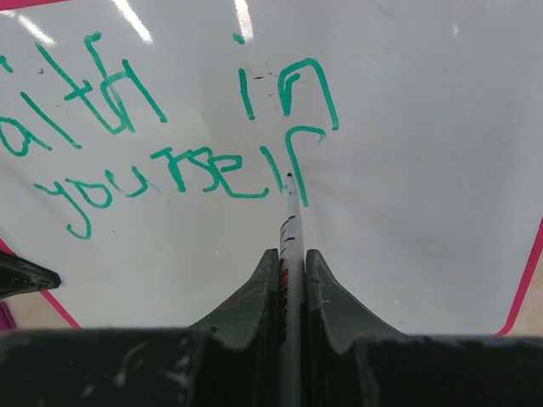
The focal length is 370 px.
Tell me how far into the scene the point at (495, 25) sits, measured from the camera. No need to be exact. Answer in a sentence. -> That's 6 in.
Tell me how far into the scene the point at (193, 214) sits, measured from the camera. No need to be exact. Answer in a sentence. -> That's 9 in.
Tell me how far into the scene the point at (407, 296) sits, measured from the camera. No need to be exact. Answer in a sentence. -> That's 10 in.
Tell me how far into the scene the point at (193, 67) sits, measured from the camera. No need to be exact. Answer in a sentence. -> That's 7 in.
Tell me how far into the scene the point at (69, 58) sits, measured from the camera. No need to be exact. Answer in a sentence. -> That's 7 in.
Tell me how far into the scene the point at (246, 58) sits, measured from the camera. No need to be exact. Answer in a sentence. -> That's 6 in.
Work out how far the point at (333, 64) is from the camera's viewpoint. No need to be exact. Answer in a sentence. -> The point at (333, 64) sits about 6 in away.
